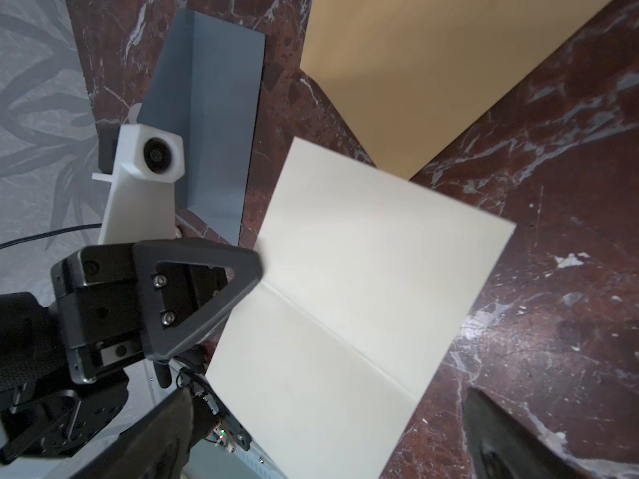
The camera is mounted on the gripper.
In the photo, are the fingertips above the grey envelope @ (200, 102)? No.
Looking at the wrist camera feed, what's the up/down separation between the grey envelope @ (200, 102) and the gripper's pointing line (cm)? Up 8.4 centimeters.
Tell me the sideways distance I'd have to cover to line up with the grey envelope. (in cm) Left 14.9 centimeters.
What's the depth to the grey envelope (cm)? 32.1 centimeters.
